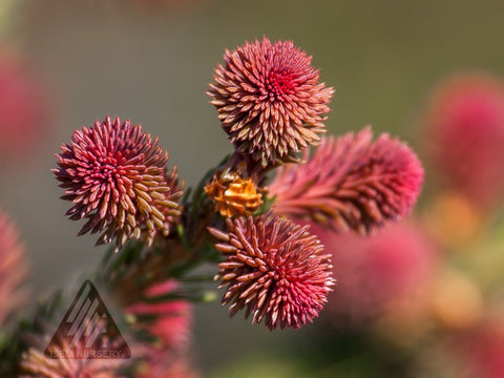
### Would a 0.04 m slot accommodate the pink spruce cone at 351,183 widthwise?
yes

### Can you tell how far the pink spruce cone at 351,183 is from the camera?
0.182 m

